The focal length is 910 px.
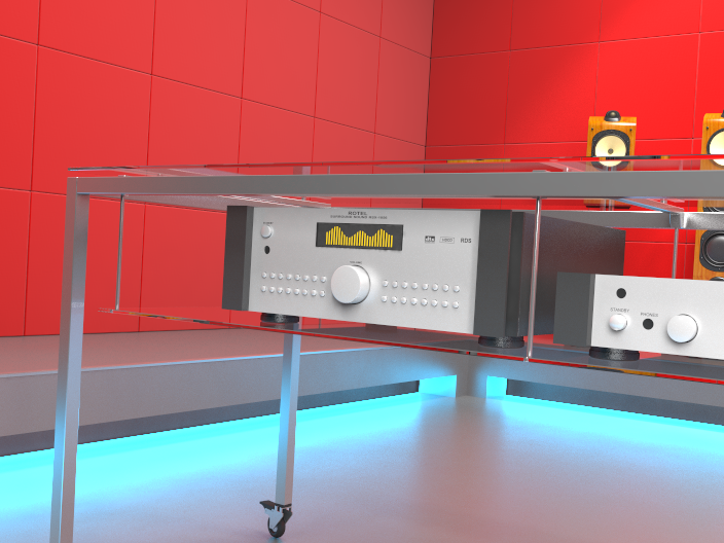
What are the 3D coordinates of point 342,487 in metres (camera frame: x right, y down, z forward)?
(-0.05, 0.55, 2.29)

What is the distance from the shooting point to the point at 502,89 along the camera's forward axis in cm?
491

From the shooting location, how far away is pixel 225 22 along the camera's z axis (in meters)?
3.87

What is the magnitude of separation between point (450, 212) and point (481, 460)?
5.88 ft

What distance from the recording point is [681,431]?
342 centimetres

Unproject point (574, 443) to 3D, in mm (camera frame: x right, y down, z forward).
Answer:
(719, 583, 3058)

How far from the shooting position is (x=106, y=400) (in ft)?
8.13

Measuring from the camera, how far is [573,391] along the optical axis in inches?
157

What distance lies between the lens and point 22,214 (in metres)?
3.15

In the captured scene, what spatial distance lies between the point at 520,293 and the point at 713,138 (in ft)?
10.6

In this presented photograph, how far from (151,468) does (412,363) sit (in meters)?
1.52

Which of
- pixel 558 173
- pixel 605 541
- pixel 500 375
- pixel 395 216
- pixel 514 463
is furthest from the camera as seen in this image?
pixel 500 375

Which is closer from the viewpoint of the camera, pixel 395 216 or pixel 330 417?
pixel 395 216

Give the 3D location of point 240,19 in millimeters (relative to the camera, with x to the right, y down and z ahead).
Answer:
(-521, -1081, 3942)

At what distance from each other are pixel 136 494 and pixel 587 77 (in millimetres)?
3352

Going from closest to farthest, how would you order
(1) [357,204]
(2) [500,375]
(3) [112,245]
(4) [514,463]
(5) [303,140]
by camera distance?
(4) [514,463] → (3) [112,245] → (2) [500,375] → (5) [303,140] → (1) [357,204]

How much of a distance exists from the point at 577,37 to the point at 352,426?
256cm

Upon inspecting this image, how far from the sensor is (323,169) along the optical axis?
1154 millimetres

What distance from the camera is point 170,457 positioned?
254 cm

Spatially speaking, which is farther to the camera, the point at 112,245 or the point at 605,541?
the point at 112,245

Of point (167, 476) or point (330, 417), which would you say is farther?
point (330, 417)

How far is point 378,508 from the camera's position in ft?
6.95

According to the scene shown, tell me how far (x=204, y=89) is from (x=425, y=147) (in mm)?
1729
